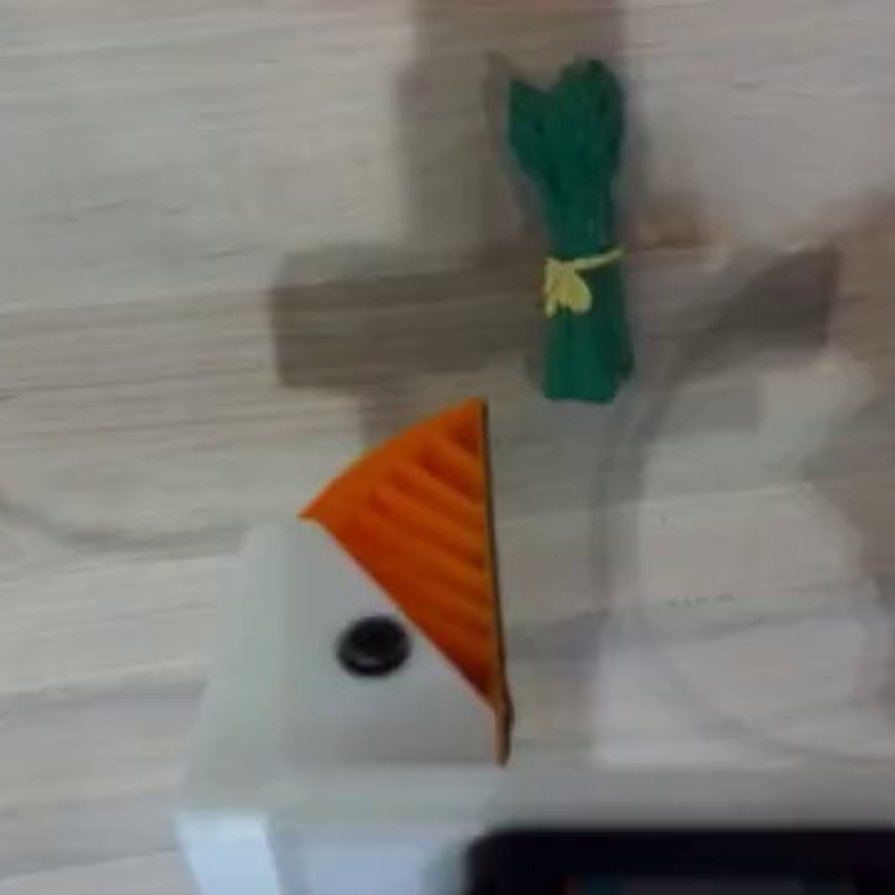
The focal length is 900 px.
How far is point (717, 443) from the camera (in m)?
0.317
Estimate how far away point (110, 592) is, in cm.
30.8
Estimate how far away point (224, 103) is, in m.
0.264
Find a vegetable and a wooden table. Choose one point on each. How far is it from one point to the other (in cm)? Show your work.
Vegetable: at (570, 229), depth ≈ 26.7 cm
Wooden table: at (26, 374), depth ≈ 28.1 cm
Offset in the image plane ≈ 17.3 cm
Depth offset = 28.1 - 26.7 = 1.4 cm
Total distance = sqrt(offset in the image plane^2 + depth offset^2) = sqrt(17.3^2 + 1.4^2) = 17.4 cm
